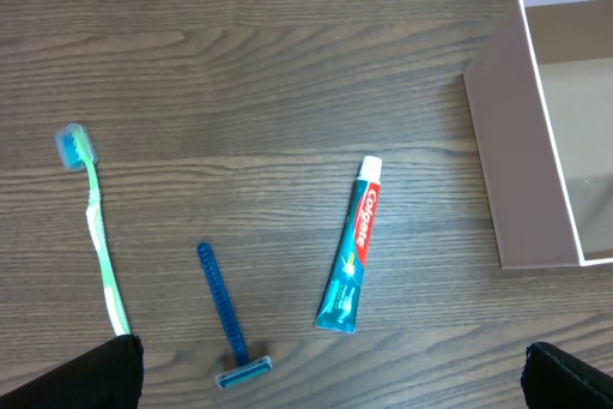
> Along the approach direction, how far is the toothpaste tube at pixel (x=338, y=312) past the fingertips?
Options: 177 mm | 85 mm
177 mm
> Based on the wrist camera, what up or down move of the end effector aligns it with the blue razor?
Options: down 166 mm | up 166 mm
down 166 mm
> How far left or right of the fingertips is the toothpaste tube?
right 3 mm
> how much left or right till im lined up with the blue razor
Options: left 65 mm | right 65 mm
left 65 mm
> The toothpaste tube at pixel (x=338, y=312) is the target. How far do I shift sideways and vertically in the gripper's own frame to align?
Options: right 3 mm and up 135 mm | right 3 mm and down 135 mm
right 3 mm and down 135 mm
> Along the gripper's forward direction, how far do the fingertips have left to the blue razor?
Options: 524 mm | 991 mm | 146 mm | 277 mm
146 mm
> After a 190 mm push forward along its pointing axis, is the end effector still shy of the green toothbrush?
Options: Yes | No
Yes
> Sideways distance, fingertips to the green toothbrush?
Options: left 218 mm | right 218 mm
left 218 mm
